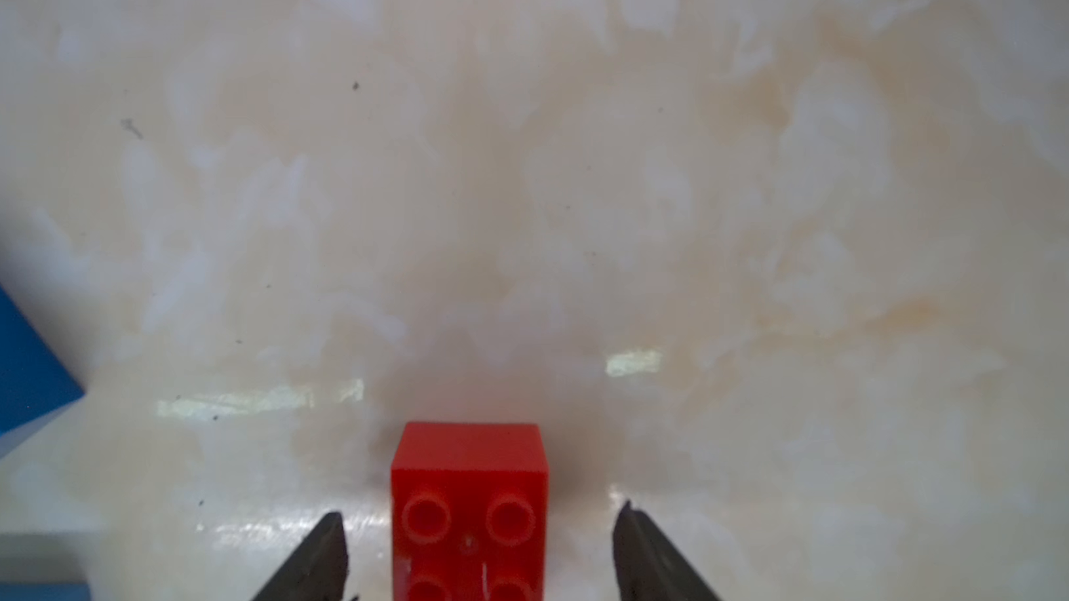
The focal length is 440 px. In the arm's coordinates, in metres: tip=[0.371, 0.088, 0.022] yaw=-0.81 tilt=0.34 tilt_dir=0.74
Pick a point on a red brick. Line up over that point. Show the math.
Red brick: pixel (467, 555)
Spot straight below the gripper: (488, 547)
Gap right in the image ≈ -0.004 m
Gap up in the image ≈ 0.006 m
Image right, in the arm's axes = (cos(yaw), sin(yaw)) = (cos(-0.81), sin(-0.81)) = (0.689, -0.724)
Image up, in the arm's axes = (-sin(yaw), cos(yaw)) = (0.724, 0.689)
Move = gap right × image right + gap up × image up = -0.004 × (0.689, -0.724) + 0.006 × (0.724, 0.689) = (0.002, 0.007) m
Target = tip + move = (0.371, 0.088) + (0.002, 0.007) = (0.373, 0.095) m
Distance to move = √(0.002² + 0.007²) = 0.007 m
Lined up to begin with (within 0.02 m)? 0.007 < 0.02, so yes
